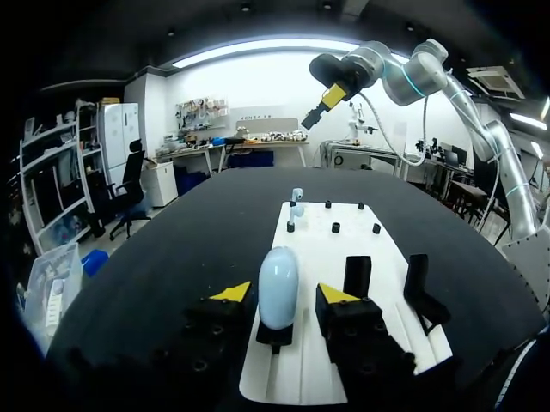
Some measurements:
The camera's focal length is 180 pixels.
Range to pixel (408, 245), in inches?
Roughly 8.4 in.
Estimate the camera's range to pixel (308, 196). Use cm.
I'd say 38.3 cm.
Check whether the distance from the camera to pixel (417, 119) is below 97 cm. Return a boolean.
False
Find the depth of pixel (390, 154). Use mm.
Somewhere near 2028 mm.
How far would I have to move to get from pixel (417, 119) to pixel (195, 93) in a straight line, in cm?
Roughly 421.9 cm.
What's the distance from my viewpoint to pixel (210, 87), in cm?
Roughly 246.6 cm from the viewpoint.
